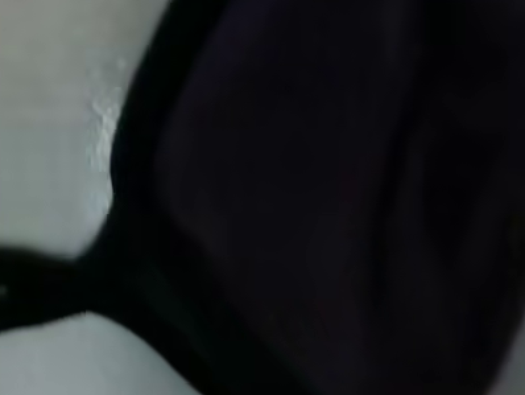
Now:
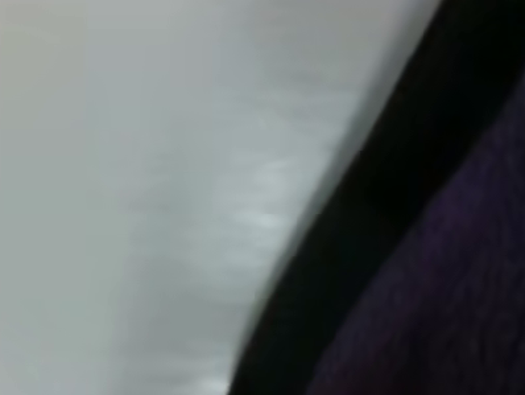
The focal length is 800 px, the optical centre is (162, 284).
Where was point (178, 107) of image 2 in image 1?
out of view
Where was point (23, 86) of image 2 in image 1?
out of view
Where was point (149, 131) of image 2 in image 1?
out of view
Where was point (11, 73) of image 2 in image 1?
out of view
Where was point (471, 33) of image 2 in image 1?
out of view
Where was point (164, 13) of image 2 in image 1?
out of view
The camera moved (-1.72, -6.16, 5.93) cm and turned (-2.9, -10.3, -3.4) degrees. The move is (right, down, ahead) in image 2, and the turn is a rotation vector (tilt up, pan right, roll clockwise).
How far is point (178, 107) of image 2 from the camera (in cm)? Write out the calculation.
In image 1: out of view, so can't triangulate
Estimated depth ≈ 11.8 cm
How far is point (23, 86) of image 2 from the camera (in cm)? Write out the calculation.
In image 1: out of view, so can't triangulate
Estimated depth ≈ 12.0 cm
